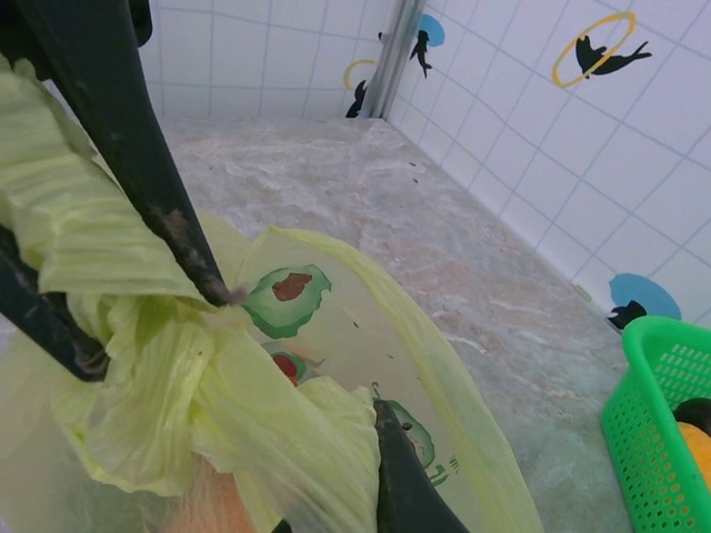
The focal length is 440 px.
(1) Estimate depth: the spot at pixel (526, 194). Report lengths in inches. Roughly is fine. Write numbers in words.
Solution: twenty-five inches
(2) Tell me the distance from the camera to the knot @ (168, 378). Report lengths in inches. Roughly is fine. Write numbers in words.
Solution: four inches
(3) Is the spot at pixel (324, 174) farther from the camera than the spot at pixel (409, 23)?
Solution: no
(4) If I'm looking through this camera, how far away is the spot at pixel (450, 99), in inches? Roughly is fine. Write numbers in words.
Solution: twenty-eight inches
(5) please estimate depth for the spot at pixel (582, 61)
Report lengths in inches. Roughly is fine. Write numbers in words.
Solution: twenty-one inches
